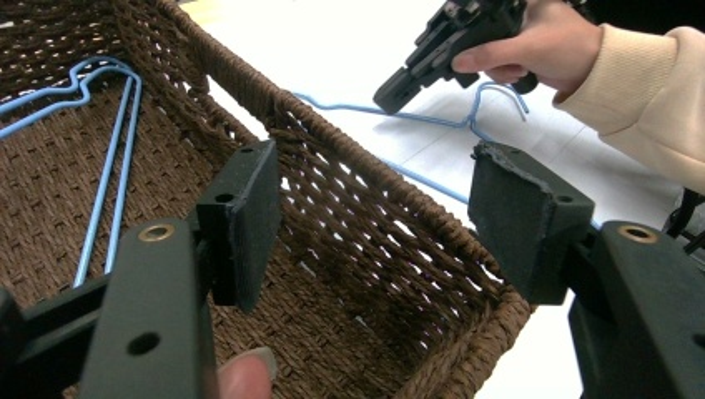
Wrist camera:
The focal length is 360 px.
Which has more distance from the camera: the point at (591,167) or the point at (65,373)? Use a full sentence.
Of the pair the point at (65,373) and the point at (591,167), the one farther out is the point at (591,167).
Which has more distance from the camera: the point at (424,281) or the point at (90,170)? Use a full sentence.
Of the pair the point at (90,170) and the point at (424,281), the one farther out is the point at (90,170).
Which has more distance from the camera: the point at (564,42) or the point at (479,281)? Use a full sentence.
Of the pair the point at (479,281) and the point at (564,42), the one farther out is the point at (564,42).
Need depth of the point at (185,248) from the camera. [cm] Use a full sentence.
In camera coordinates, the point at (185,248) has a depth of 7.0 centimetres.
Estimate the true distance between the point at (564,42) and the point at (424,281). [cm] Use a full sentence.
From the point at (564,42) to the point at (424,281) it is 23.7 centimetres.
